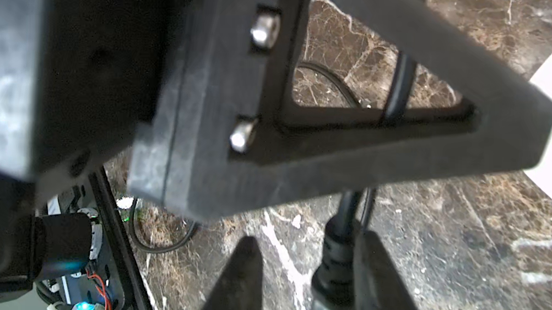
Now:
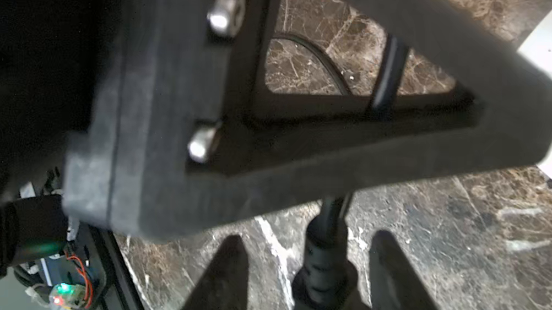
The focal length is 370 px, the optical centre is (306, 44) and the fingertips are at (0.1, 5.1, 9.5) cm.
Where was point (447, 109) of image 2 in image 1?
[452, 119]
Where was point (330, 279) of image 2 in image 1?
[345, 277]
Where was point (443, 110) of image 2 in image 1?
[448, 120]
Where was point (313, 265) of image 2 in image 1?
[331, 259]
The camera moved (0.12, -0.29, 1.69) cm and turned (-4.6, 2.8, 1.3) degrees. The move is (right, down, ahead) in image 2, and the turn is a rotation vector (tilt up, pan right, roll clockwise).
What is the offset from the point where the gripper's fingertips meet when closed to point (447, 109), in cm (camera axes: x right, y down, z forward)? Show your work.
In image 1: (452, 119)
Lens distortion: small
Without the rotation = (452, 119) rotated by (4.6, -2.8, -1.3) degrees = (431, 84)
Disparity in y = 84 - 109 = -25 px
Pixels from centre = 84 - 44 = 40 px
Depth = (focal length × move down - pixels from centre × move ahead) / disparity = (370 × (-0.29) - 40 × 1.69) / (-25) = (-107.3 - 67.6) / (-25) = -174.9 / (-25) = 7.0 cm
Right of the camera = (x - centre x) × depth / focal length = (447 - 306) × 7.0 / 370 = 2.7 cm
Down from the camera = (y - centre y) × depth / focal length = (109 - 44) × 7.0 / 370 = 1.2 cm
Offset = (right, down, depth) - fingertips = (2.7, 1.2, 7.0) - (0.1, 5.1, 9.5) = (2.6, -3.9, -2.5) cm
Between the fingers? no
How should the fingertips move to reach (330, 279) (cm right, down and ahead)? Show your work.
In image 1: (345, 277)
Lens distortion: small
Without the rotation = (345, 277) rotated by (4.6, -2.8, -1.3) degrees = (330, 236)
Disparity in y = 236 - 279 = -43 px
Pixels from centre = 236 - 44 = 192 px
Depth = (focal length × move down - pixels from centre × move ahead) / disparity = (370 × (-0.29) - 192 × 1.69) / (-43) = (-107.3 - 324.48) / (-43) = -431.78 / (-43) = 10.0 cm
Right of the camera ≈ 0.7 cm
Down from the camera ≈ 5.9 cm
Offset = (right, down, depth) - fingertips = (0.7, 5.9, 10.0) - (0.1, 5.1, 9.5) = (0.6, 0.8, 0.5) cm
Between the fingers? yes
